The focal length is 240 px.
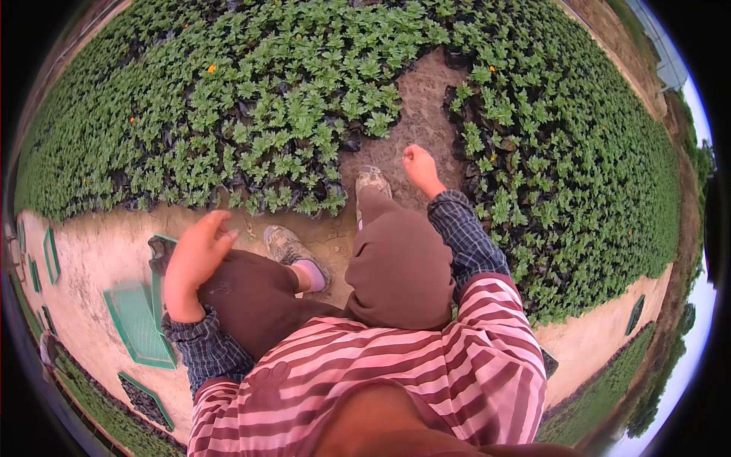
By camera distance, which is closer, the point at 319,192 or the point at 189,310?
the point at 189,310

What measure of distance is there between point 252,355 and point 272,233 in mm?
389

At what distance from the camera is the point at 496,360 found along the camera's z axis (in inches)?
6.86

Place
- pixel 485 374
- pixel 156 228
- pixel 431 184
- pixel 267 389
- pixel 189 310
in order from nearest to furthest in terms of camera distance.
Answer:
pixel 485 374
pixel 267 389
pixel 189 310
pixel 431 184
pixel 156 228

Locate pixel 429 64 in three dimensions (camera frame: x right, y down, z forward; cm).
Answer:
(24.3, -60.6, 68.2)

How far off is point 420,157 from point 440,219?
0.163 m

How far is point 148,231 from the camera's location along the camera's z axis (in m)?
0.638

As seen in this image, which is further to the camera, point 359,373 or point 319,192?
point 319,192

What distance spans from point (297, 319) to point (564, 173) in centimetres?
105.3

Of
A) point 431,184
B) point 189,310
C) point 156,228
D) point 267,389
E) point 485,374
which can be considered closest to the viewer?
point 485,374

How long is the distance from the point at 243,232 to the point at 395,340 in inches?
23.61

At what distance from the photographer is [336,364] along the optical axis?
0.768 feet

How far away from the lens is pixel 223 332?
0.976ft

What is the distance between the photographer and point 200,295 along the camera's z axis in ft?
0.912

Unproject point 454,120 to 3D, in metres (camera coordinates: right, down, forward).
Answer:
(0.298, -0.356, 0.668)

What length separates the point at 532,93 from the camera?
683 mm

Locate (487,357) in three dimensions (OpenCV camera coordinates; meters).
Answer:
(0.121, 0.126, 0.182)

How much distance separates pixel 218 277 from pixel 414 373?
30.4cm

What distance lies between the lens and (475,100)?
0.653 m

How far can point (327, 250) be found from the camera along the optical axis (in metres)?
0.710

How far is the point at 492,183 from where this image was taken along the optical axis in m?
0.672

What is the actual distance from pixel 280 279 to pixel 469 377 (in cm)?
39.6

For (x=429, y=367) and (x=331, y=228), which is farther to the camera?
(x=331, y=228)
